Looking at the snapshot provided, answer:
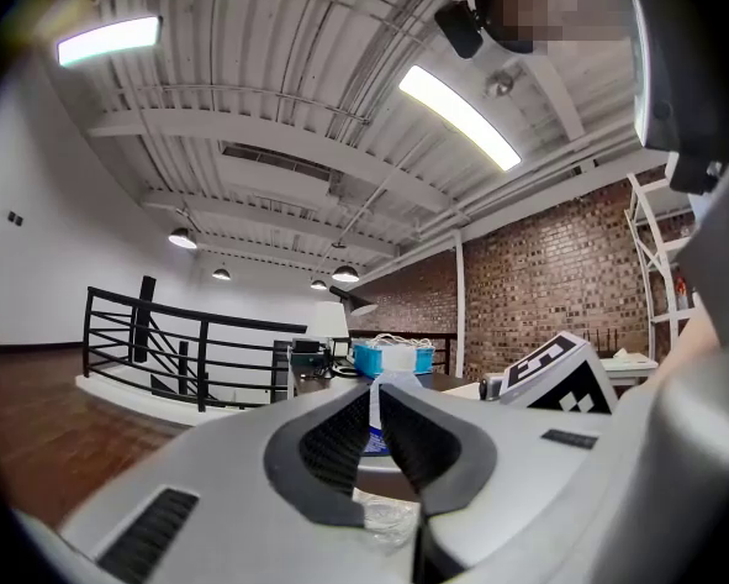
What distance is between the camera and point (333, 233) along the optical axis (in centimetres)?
344.9

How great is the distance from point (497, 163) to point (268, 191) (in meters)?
2.69

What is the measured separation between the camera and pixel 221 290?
4.29 m

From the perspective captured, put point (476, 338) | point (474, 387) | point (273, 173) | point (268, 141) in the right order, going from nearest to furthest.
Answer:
point (474, 387) < point (268, 141) < point (273, 173) < point (476, 338)

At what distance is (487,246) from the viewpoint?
2.18 m

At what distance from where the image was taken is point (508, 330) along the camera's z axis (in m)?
1.79

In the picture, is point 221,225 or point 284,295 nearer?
point 221,225

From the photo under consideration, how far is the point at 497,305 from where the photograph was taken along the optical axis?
1969 mm

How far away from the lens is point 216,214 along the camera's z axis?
255.4cm

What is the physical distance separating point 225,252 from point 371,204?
423.4 centimetres

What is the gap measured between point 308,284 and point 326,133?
4.02 metres

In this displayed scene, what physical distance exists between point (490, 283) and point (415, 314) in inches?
56.02

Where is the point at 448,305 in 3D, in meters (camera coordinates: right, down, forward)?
(1.253, 0.202, 2.637)

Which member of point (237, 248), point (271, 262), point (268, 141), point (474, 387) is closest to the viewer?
point (474, 387)

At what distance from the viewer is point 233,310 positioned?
4392mm

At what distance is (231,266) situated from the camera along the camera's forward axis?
444.6 cm

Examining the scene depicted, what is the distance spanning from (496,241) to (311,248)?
3.95m

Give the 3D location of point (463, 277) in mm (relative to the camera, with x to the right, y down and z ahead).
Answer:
(1351, -204, 2373)

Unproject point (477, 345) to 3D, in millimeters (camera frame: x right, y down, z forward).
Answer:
(1431, 669, 2090)

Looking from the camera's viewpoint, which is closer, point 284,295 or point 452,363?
point 452,363

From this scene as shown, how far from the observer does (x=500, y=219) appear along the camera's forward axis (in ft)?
6.62

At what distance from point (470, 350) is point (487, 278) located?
952 millimetres
